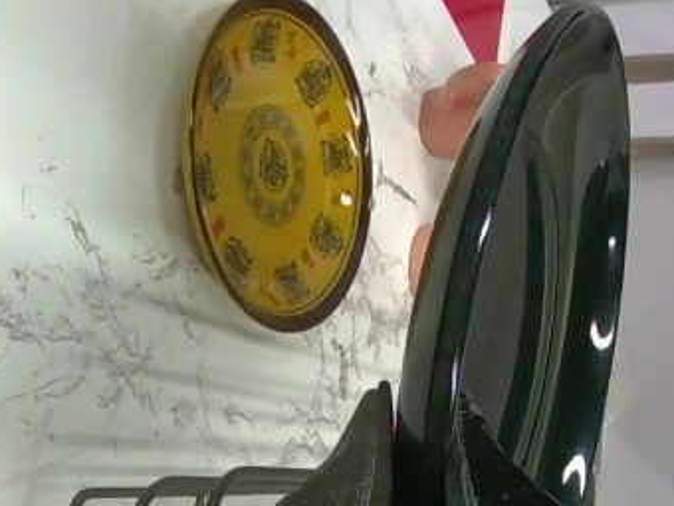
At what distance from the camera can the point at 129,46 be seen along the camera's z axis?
0.294 m

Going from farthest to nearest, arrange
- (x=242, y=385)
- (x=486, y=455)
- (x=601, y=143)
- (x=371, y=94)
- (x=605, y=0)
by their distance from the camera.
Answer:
(x=605, y=0)
(x=371, y=94)
(x=242, y=385)
(x=601, y=143)
(x=486, y=455)

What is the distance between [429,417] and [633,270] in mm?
733

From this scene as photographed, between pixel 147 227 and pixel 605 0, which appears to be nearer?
pixel 147 227

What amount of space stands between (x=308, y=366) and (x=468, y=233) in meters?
0.302

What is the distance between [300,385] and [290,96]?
14.3cm

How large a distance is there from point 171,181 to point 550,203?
0.560ft

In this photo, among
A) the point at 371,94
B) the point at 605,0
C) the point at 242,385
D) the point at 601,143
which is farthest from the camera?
the point at 605,0

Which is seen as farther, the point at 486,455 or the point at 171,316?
the point at 171,316

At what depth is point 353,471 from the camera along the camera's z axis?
10.1 centimetres

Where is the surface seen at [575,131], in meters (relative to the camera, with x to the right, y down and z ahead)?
(0.058, -0.029, 0.184)

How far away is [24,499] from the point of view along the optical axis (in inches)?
9.91

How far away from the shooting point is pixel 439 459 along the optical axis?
10.6 cm

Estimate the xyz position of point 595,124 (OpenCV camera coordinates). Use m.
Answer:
(0.064, -0.032, 0.189)

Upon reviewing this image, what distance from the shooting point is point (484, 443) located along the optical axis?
0.111m

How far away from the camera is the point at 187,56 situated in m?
0.322

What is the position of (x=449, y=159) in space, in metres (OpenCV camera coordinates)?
(0.084, -0.069, 0.578)

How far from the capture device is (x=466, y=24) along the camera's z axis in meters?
0.610

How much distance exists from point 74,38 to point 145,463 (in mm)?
153

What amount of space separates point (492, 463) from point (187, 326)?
0.234 metres

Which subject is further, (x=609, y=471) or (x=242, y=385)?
(x=609, y=471)

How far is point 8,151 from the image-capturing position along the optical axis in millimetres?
250

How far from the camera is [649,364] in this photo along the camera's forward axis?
0.743 m
